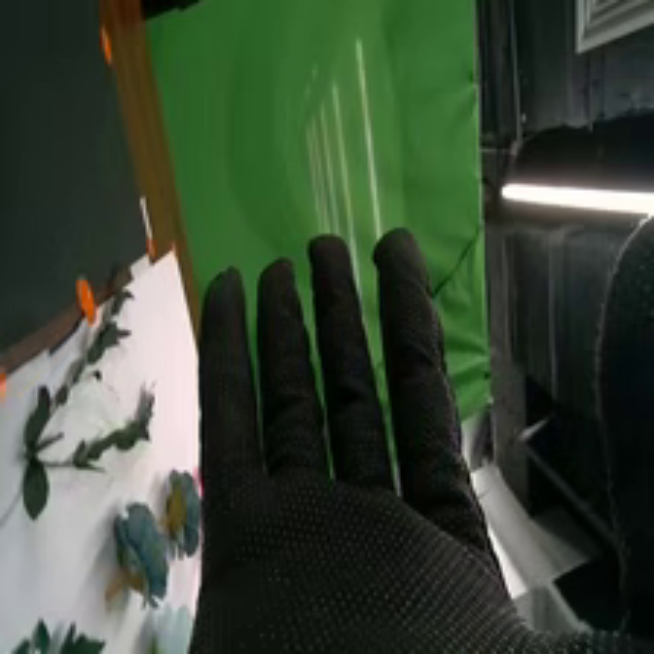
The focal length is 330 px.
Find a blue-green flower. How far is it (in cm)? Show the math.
Position in the image: (138, 544)
Edge pixels: (118, 553), (164, 557)
Size in the image = √((164 − 118)² + (557 − 553)²) = 46 px
Actual size ≈ 3.0 cm
Depth = focal length × actual size ÷ size in the image = 330 × 3.0 ÷ 46 = 21.5 cm
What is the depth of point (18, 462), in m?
0.161
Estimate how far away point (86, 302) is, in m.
0.227
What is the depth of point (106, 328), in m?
0.244
